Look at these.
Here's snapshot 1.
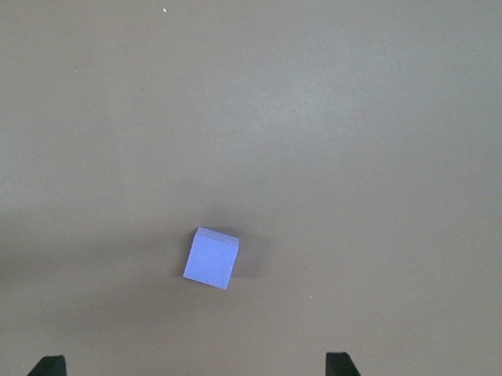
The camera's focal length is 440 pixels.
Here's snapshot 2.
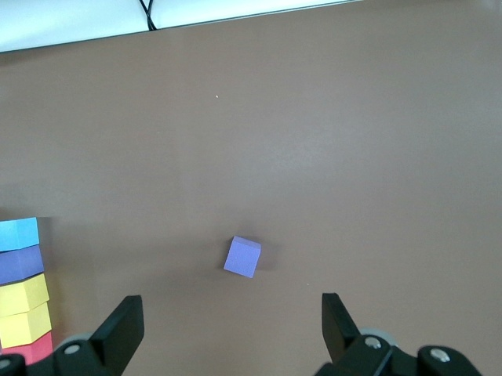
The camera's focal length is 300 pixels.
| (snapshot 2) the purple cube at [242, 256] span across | 6.2 centimetres |
